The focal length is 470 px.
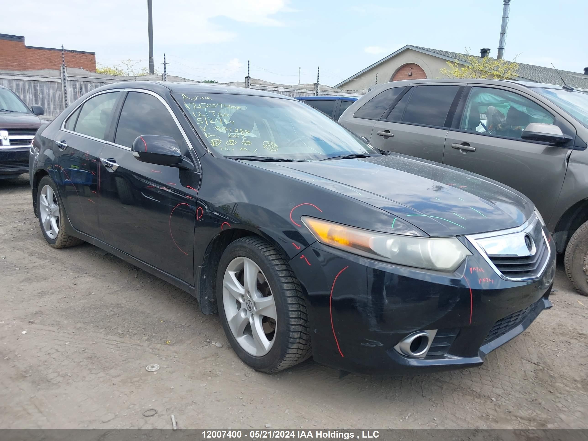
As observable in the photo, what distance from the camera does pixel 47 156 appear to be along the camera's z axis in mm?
4488

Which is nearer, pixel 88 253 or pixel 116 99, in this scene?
pixel 116 99

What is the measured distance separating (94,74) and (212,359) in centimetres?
1567

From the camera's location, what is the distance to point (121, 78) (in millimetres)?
15742

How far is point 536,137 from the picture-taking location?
3951 millimetres

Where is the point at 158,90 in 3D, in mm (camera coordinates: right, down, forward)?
(-1008, -964, 3469)

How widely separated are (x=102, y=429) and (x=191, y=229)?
1186 mm

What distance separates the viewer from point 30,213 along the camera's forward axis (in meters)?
6.12

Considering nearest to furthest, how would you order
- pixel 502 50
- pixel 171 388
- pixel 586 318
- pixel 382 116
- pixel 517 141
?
pixel 171 388
pixel 586 318
pixel 517 141
pixel 382 116
pixel 502 50

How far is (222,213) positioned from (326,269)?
0.79 meters

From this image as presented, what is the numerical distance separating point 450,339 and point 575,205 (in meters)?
2.39

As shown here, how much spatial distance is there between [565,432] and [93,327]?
2.80m

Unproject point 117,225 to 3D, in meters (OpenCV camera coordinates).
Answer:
(-1.34, 0.04, 3.56)

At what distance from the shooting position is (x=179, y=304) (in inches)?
141

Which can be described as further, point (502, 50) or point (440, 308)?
point (502, 50)

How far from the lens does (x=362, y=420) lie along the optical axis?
7.54ft

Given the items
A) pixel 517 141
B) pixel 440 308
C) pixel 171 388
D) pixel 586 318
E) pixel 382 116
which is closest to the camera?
pixel 440 308

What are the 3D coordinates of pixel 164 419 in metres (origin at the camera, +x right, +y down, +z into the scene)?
(-0.62, 0.96, 2.24)

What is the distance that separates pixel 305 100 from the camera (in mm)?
10156

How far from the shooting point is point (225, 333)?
2.88 m

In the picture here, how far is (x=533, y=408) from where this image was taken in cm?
239

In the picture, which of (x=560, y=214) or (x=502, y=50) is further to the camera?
(x=502, y=50)

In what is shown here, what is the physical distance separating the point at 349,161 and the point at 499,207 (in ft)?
3.39
